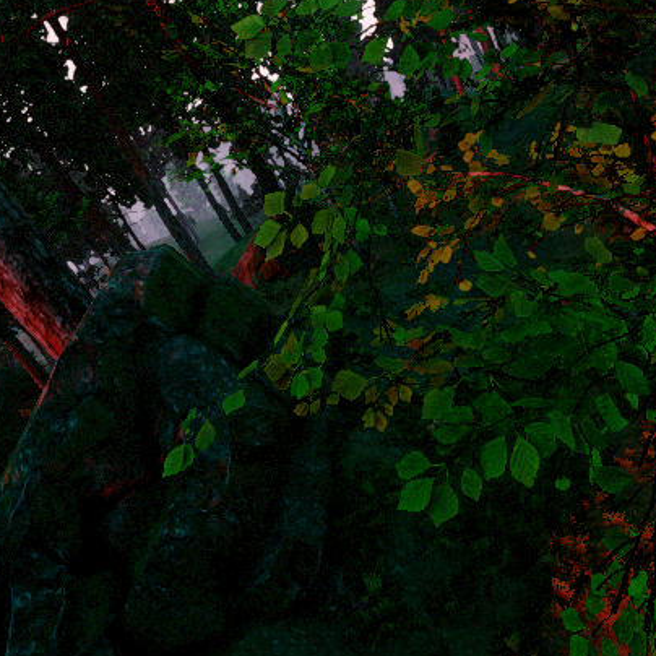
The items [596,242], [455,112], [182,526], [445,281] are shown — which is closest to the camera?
[596,242]

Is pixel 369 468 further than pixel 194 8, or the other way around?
pixel 194 8

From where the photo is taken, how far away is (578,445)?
1751 mm

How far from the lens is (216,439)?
7.74m

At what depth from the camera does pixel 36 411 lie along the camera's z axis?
8340mm

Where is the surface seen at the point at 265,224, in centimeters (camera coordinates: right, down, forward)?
(-19, -34, 170)

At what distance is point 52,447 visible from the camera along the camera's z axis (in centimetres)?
800

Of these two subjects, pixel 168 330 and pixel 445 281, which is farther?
pixel 445 281

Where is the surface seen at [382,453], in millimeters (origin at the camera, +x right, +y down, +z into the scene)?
(955, 2079, 8725)

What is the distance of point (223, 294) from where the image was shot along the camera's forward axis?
10651 millimetres

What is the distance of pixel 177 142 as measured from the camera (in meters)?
52.7

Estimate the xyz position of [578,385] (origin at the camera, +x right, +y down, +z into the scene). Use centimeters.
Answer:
(108, 25, 212)

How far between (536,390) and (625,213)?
6.36m

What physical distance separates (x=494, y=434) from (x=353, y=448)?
240 cm

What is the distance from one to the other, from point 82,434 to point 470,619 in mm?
5868

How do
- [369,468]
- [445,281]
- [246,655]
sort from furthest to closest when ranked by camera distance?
[445,281] > [369,468] > [246,655]

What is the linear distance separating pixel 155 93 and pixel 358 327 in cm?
3926

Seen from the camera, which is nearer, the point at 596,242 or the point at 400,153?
the point at 400,153

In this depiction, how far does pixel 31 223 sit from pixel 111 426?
6.70m

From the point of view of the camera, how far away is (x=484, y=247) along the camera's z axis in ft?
61.9

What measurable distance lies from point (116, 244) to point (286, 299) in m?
41.5

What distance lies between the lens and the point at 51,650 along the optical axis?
6.63 m

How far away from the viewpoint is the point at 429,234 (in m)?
4.62
